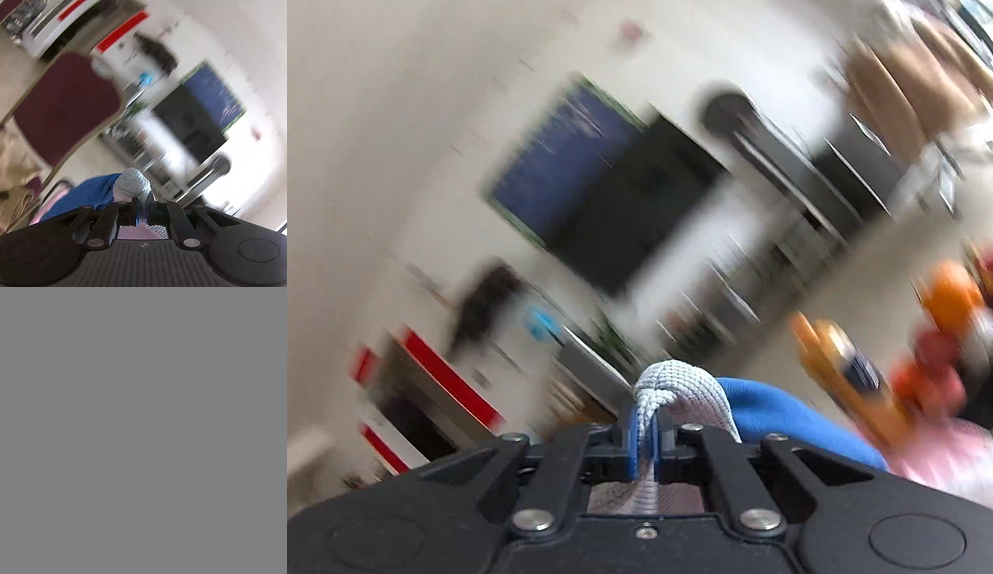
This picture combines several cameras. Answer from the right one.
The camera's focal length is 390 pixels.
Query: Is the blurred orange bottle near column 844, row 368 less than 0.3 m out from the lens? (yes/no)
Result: no
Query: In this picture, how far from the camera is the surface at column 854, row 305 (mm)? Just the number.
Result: 1733
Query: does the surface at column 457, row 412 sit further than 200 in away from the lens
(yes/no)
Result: no
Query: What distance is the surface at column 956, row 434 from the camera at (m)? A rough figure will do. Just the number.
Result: 0.42
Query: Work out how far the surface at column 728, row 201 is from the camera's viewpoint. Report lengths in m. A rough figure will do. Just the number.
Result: 2.44
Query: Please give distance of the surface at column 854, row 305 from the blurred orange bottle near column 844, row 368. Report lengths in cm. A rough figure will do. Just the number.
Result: 144
